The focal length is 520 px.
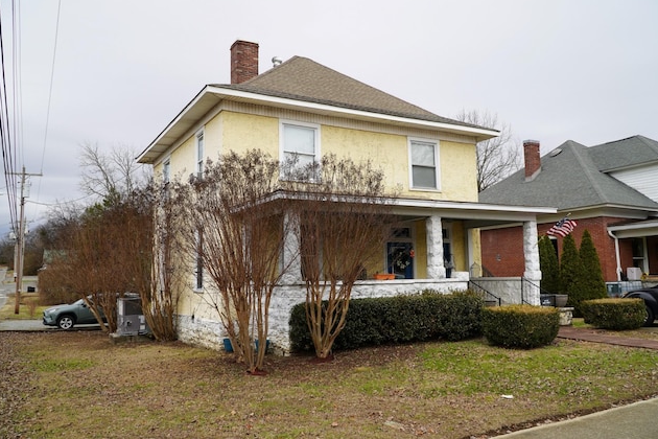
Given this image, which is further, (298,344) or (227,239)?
(298,344)

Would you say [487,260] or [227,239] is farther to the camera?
[487,260]

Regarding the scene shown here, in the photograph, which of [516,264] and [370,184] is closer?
[370,184]

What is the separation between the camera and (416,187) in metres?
15.4

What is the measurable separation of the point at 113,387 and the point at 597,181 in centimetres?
2168

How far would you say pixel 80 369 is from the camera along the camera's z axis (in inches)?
422

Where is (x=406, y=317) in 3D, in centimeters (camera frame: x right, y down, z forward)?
(177, 222, 1187)

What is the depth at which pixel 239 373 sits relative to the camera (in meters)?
9.46

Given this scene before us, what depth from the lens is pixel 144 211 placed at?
1461 centimetres

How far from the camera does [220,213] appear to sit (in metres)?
9.11

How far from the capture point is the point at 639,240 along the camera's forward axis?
23.0m

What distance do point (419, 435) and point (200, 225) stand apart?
215 inches

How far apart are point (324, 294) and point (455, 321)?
11.0 ft

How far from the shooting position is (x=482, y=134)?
16374mm

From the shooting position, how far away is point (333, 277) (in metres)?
10.2

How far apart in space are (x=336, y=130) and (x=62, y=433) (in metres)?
10.2

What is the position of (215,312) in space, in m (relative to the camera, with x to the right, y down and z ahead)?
(-2.83, 2.31, 13.06)

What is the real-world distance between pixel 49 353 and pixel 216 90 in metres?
7.79

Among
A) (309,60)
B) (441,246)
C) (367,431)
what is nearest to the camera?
(367,431)

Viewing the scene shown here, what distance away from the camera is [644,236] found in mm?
21962

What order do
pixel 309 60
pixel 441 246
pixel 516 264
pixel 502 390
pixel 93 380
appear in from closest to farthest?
pixel 502 390
pixel 93 380
pixel 441 246
pixel 309 60
pixel 516 264

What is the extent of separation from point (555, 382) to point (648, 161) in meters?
19.1

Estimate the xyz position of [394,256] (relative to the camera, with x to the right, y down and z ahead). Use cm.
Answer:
(198, 112, 1583)
